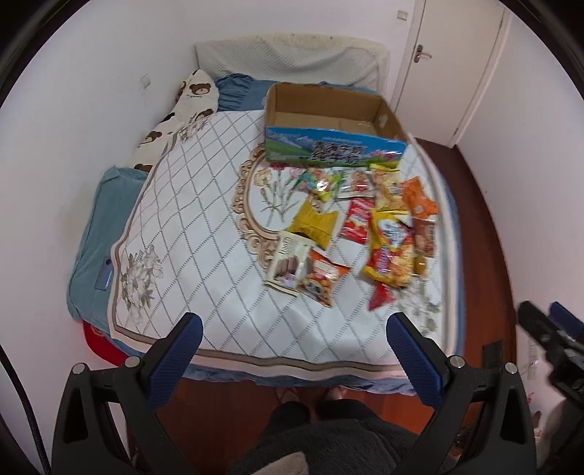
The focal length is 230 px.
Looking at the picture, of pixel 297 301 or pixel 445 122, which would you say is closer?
pixel 297 301

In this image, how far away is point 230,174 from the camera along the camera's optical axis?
1.651 ft

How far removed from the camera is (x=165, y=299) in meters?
0.405

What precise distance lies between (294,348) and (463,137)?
240.9cm

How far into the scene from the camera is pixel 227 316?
1.314ft

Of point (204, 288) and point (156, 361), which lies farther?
point (204, 288)

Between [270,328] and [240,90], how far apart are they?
4.998 feet

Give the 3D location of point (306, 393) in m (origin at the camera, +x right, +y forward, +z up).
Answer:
(0.069, 0.934, -0.707)

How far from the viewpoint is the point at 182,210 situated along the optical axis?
469mm

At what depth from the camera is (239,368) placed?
41.2 centimetres

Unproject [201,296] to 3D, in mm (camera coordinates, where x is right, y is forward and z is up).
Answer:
(-177, 408, -94)

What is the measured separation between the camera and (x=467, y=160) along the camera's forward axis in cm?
157.9

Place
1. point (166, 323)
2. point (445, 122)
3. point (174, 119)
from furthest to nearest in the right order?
1. point (445, 122)
2. point (174, 119)
3. point (166, 323)

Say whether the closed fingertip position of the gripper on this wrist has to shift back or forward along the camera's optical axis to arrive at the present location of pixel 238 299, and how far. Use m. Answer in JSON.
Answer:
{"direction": "forward", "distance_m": 0.281}

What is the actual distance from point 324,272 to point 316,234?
81mm

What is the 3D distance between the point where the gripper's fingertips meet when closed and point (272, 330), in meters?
0.302

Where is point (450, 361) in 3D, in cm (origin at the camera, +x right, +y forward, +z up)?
(6.5, 6.7, -4.7)

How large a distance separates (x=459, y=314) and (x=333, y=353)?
1.025 ft

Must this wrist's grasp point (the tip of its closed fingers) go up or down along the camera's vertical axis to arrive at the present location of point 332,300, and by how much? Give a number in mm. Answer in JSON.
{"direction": "down", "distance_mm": 64}

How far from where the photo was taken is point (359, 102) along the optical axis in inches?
20.81

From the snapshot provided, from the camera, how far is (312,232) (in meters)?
0.433

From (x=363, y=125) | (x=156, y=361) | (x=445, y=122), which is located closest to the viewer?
(x=156, y=361)

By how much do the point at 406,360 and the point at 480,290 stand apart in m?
1.618

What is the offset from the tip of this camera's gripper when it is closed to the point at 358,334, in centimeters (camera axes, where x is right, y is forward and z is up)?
(12.3, 25.5, -12.7)

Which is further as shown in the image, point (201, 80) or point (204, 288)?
point (201, 80)

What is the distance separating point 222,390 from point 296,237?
942mm

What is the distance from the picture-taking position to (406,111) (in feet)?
4.985
